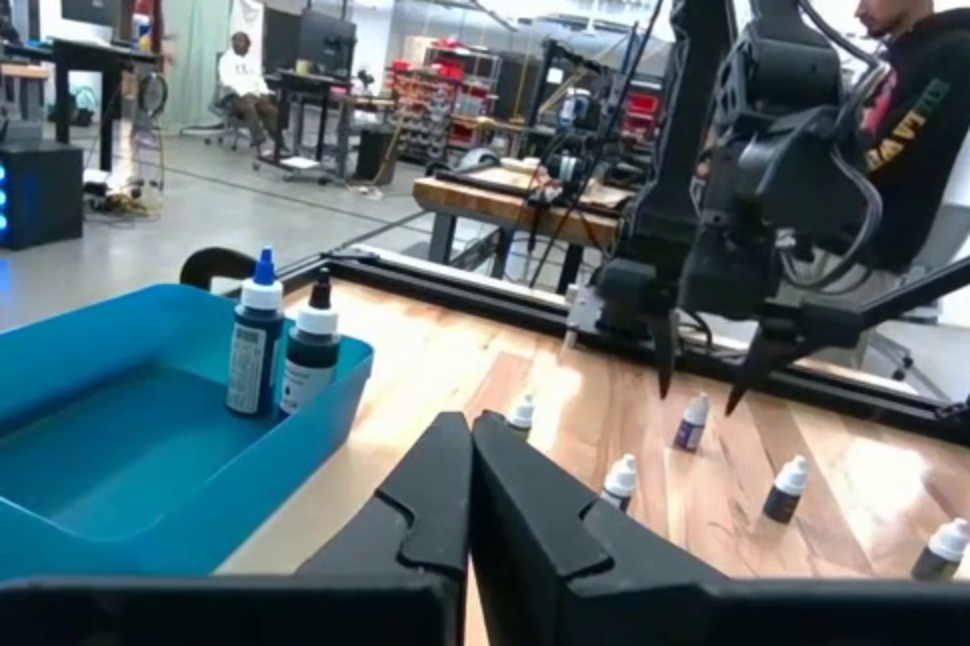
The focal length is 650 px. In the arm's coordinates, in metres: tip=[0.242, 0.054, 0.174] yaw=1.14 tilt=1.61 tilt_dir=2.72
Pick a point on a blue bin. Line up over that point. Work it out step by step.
Blue bin: at (41, 453)
Where the gripper would land: below the picture
Error right in the picture ≈ -0.212 m
Error up in the picture ≈ 0.247 m
Picture right, in the arm's axes = (cos(yaw), sin(yaw)) = (cos(1.14), sin(1.14)) = (0.418, 0.909)
Picture up, in the arm's axes = (-sin(yaw), cos(yaw)) = (-0.909, 0.418)
Move = error right * picture right + error up * picture up = -0.212 * (0.418, 0.909) + 0.247 * (-0.909, 0.418) = (-0.313, -0.089) m
Target = tip + move = (0.242, 0.054) + (-0.313, -0.089) = (-0.071, -0.035) m
Distance to move = sqrt((-0.313)^2 + (-0.089)^2) = 0.325 m
Already lined up (within 0.02 m)? 0.325 >= 0.02, so no
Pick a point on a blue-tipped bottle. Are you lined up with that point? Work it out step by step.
Blue-tipped bottle: at (259, 311)
Where the gripper would land: below the picture
Error right in the picture ≈ -0.105 m
Error up in the picture ≈ 0.319 m
Picture right, in the arm's axes = (cos(yaw), sin(yaw)) = (cos(1.14), sin(1.14)) = (0.418, 0.909)
Picture up, in the arm's axes = (-sin(yaw), cos(yaw)) = (-0.909, 0.418)
Move = error right * picture right + error up * picture up = -0.105 * (0.418, 0.909) + 0.319 * (-0.909, 0.418) = (-0.334, 0.038) m
Target = tip + move = (0.242, 0.054) + (-0.334, 0.038) = (-0.092, 0.092) m
Distance to move = sqrt((-0.334)^2 + 0.038^2) = 0.336 m
Lined up (within 0.02 m)? 0.336 >= 0.02, so no
